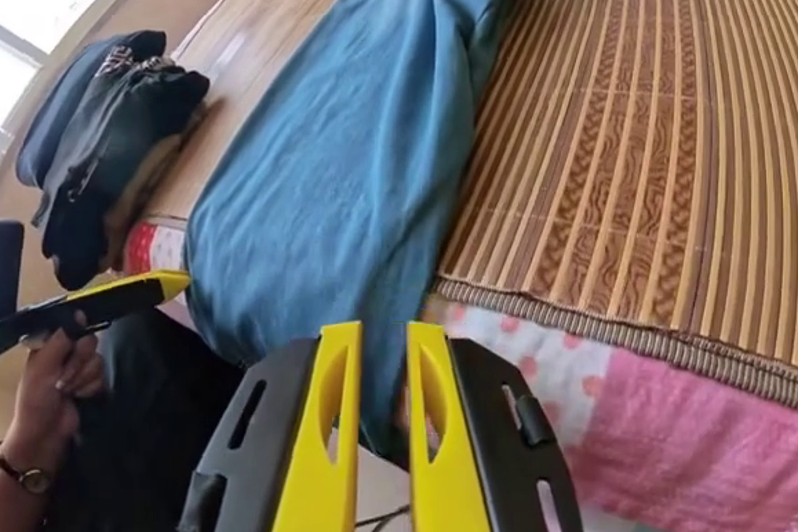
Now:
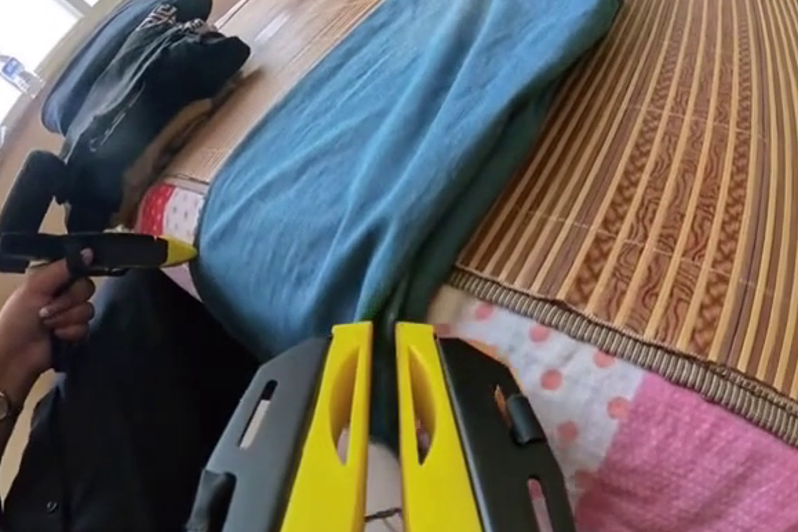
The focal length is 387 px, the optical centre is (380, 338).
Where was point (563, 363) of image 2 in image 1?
[535, 349]
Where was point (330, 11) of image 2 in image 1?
[281, 31]
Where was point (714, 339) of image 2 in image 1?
[675, 308]
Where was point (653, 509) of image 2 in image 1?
[640, 473]
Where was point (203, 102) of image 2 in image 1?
[171, 138]
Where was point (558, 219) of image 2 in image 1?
[516, 214]
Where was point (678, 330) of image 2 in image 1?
[639, 304]
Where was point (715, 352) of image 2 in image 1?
[677, 320]
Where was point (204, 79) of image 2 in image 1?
[169, 116]
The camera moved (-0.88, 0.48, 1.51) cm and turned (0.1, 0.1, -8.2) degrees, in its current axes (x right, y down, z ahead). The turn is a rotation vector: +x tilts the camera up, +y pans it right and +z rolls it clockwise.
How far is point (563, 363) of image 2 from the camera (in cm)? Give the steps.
In image 1: (535, 349)
Lens distortion: too large to triangulate
Depth: about 15.4 cm
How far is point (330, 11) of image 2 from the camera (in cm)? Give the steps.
In image 1: (281, 31)
Lens distortion: too large to triangulate
Depth: about 45.7 cm
